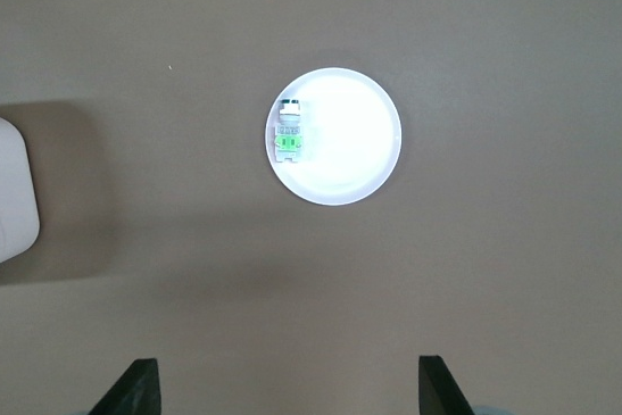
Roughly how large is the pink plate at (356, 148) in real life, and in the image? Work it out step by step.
True size ≈ 18.4 cm
Edge pixels: (333, 68), (333, 205)
Size in pixels = 205 - 68 = 137 px
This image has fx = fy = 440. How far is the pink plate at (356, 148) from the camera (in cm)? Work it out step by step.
Distance from the camera = focal length * true size / size in pixels = 440 * 18.4 / 137 = 59.1 cm
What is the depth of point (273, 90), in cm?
60.4
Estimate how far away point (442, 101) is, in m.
0.601
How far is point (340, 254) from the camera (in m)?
0.635
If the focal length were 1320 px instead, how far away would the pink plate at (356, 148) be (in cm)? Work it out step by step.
Distance from the camera = focal length * true size / size in pixels = 1320 * 18.4 / 137 = 177.3 cm
